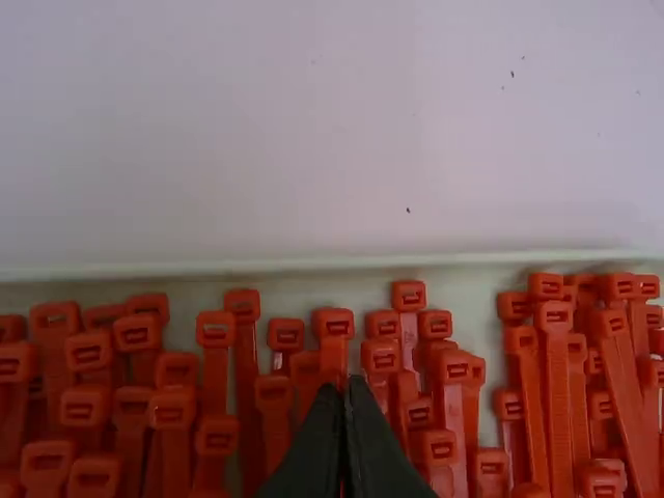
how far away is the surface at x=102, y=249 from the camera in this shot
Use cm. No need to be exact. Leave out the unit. 11
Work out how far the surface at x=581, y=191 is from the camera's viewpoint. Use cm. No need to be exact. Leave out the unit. 15
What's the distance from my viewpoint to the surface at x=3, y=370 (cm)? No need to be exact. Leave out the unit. 9
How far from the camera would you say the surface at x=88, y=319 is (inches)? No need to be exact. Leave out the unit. 4
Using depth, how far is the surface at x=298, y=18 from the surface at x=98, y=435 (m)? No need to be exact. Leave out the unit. 0.13
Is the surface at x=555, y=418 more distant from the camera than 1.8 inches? yep
